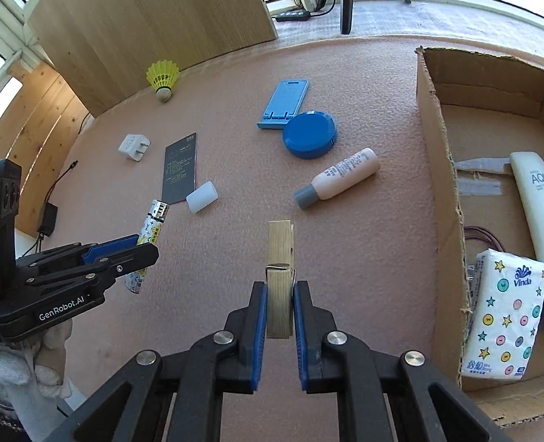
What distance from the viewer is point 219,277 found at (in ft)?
0.675

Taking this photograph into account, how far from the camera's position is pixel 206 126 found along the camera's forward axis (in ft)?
0.955

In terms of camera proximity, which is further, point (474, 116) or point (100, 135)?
point (100, 135)

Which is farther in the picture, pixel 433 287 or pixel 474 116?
pixel 474 116

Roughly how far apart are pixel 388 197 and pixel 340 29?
28.2cm

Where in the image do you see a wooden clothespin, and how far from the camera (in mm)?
[280,259], 121 mm

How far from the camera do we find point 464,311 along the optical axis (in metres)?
0.080

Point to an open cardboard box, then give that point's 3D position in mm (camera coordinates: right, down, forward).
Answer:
[438, 202], at (113, -13, 146)

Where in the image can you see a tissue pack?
(503, 316)

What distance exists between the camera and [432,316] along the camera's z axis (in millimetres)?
134

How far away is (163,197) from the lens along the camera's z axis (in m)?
0.270

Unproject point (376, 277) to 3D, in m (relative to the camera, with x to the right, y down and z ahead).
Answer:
(0.071, 0.039, 0.159)

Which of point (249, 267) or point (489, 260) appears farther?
point (249, 267)

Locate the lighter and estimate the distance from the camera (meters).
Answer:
(152, 222), 0.175 meters

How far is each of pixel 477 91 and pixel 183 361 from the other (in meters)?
0.281

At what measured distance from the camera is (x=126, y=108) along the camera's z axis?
0.444 m

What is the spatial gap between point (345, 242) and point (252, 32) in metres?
0.364

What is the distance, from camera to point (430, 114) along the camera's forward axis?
13.8 cm

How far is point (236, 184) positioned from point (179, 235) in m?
0.077

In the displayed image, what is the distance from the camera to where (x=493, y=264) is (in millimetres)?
98

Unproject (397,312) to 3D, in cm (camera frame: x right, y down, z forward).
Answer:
(8.3, 6.1, 14.5)
